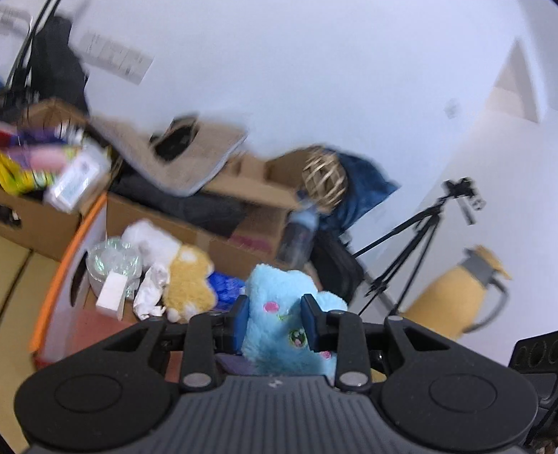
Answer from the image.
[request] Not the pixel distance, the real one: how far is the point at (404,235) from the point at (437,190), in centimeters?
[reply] Best guess: 32.9 centimeters.
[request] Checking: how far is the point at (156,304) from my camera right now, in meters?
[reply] That's 0.254 meters.
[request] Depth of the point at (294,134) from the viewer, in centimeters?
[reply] The camera is 89.8 centimeters from the point at (294,134).
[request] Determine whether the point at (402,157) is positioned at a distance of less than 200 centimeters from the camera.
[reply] Yes
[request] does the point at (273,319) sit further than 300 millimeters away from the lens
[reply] No
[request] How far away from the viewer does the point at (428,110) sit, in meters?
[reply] 1.026 meters.
